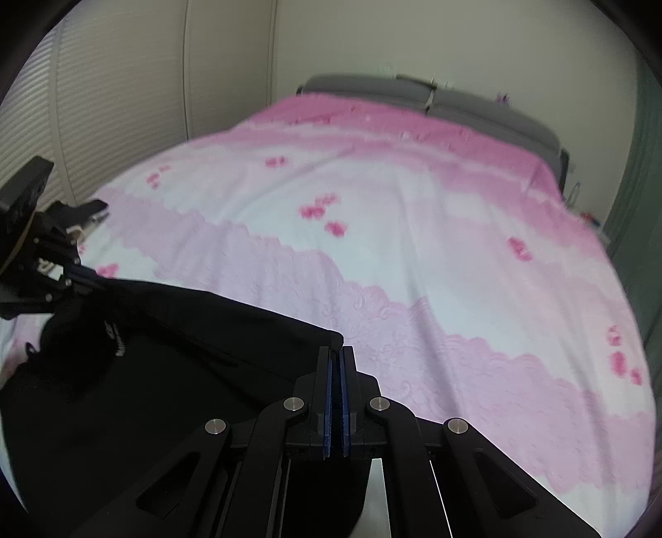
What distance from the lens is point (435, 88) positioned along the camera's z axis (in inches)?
46.63

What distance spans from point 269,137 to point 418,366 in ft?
3.006

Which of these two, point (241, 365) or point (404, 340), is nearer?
point (241, 365)

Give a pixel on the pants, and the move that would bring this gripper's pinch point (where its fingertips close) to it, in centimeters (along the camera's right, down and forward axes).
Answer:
(165, 352), offset (-17.1, 3.1, 7.9)

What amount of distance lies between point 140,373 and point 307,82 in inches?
76.96

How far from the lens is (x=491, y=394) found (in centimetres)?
18.9

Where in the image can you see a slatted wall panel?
[83, 103]

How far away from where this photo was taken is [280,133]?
0.857 metres

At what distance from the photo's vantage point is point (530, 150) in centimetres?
96.3

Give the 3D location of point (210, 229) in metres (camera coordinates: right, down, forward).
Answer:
(-0.191, -0.086, 0.353)

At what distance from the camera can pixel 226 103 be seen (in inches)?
55.80

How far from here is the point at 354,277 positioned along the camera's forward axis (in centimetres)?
28.8

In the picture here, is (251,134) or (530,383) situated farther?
(251,134)

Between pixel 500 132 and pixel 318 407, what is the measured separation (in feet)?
5.256

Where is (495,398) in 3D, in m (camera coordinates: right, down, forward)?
(0.149, 0.106, 0.185)

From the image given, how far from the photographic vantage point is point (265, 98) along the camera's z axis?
1730 mm

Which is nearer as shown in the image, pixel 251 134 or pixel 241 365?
pixel 241 365

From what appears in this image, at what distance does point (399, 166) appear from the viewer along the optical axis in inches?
22.00

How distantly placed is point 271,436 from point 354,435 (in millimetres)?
24
